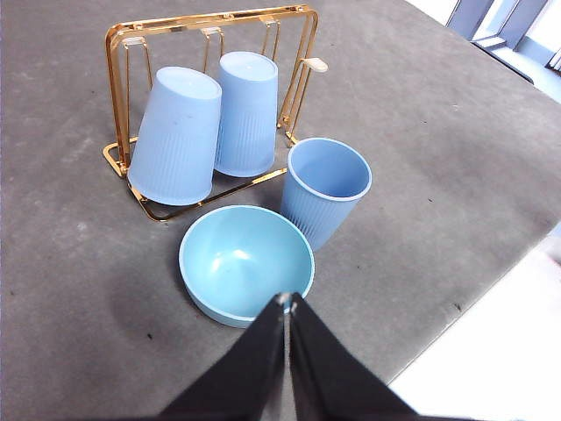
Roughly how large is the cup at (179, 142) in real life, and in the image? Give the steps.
Real size ≈ 12.4 cm
Endpoints: (163, 202), (198, 72)
Size in the image = √((198 - 163)² + (202 - 72)²) = 135 px
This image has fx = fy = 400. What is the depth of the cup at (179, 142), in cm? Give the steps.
Distance from the camera = focal length × real size / size in the image = 400 × 12.4 / 135 = 36.7 cm
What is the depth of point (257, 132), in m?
0.40
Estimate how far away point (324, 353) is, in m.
0.09
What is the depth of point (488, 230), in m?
0.54
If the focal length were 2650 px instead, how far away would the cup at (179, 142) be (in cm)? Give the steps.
Distance from the camera = focal length × real size / size in the image = 2650 × 12.4 / 135 = 243.4 cm
